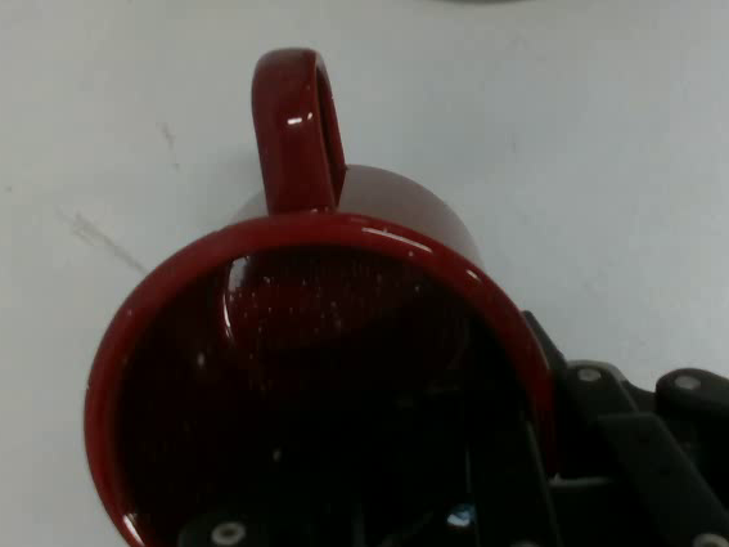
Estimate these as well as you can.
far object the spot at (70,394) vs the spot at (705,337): The spot at (70,394)
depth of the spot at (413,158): 27.9 cm
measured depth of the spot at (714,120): 25.5 cm
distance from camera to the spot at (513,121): 27.1 cm
